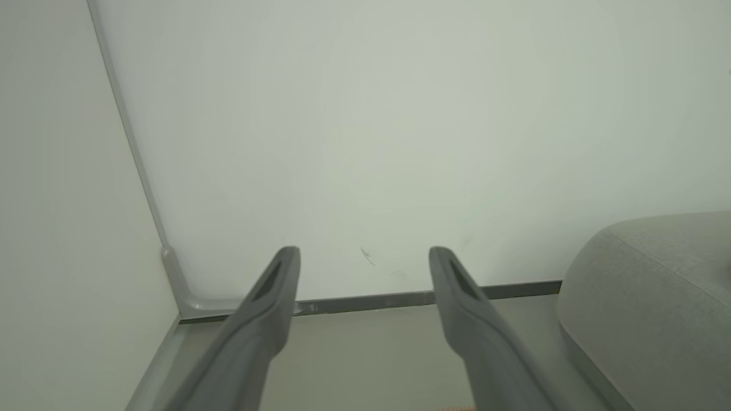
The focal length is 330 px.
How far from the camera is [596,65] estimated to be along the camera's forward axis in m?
0.714

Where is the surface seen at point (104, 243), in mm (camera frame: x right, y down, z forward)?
(-469, 68, 576)

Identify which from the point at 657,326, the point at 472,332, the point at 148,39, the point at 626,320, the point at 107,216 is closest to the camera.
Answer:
the point at 472,332

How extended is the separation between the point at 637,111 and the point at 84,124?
1156 mm

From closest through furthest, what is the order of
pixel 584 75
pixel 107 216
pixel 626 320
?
pixel 626 320
pixel 107 216
pixel 584 75

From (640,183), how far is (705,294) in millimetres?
525

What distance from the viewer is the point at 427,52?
0.692m

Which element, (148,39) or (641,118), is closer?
(148,39)

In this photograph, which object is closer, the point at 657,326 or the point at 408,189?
the point at 657,326

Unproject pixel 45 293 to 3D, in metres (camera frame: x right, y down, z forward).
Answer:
(-0.453, 0.123, 0.437)

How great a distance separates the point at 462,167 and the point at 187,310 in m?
0.758

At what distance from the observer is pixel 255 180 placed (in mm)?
762

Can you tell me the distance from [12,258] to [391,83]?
26.79 inches

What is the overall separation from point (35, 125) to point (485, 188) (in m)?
0.853

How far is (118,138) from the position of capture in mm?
666

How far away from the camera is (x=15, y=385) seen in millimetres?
367

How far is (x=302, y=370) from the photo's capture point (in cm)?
71.1

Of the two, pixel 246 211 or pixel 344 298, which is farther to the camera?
pixel 344 298

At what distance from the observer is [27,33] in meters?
0.472

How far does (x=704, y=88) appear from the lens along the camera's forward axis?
0.742m

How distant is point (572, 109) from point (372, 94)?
1.512 ft

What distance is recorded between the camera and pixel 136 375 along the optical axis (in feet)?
1.938

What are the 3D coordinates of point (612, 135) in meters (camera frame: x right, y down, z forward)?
(0.597, -0.170, 0.775)
